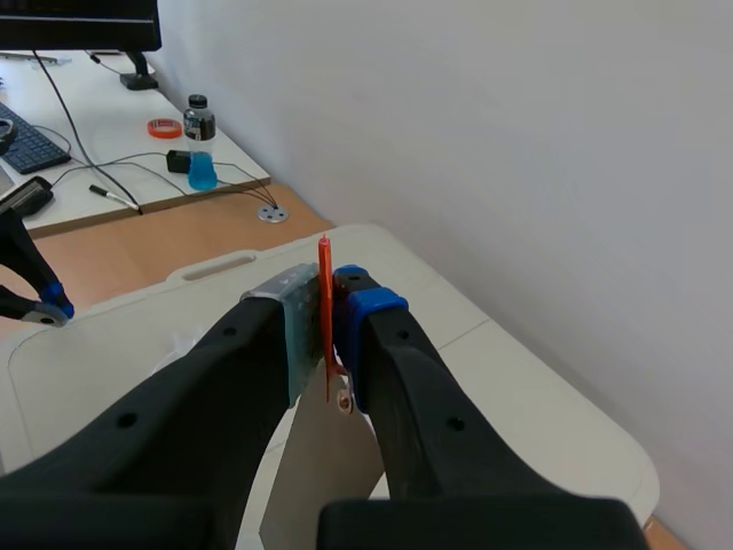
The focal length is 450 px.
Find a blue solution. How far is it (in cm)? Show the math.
Pixel: (202, 174)
Edge pixels: (202, 151), (202, 190)
Size in pixels = 190 - 151 = 39 px
Physical size ≈ 9.4 cm
Distance from the camera = focal length × physical size / size in pixels = 450 × 9.4 / 39 = 108.5 cm
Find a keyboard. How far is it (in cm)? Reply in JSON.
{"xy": [34, 154], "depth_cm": 106.1}
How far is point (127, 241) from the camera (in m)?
0.94
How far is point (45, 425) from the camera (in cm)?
41.6
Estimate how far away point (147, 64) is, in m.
1.51
